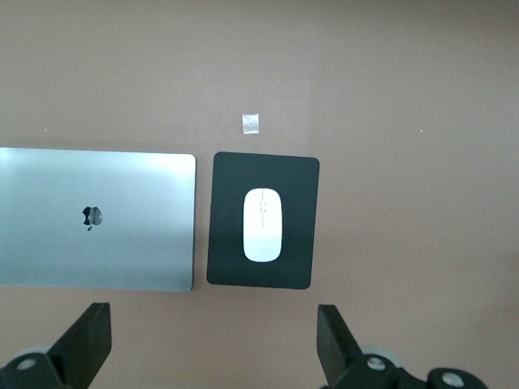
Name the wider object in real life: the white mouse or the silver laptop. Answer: silver laptop
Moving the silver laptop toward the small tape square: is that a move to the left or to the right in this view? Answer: right
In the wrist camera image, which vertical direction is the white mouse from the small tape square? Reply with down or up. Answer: down
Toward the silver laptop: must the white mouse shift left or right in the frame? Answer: left
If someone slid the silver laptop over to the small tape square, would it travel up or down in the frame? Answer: up
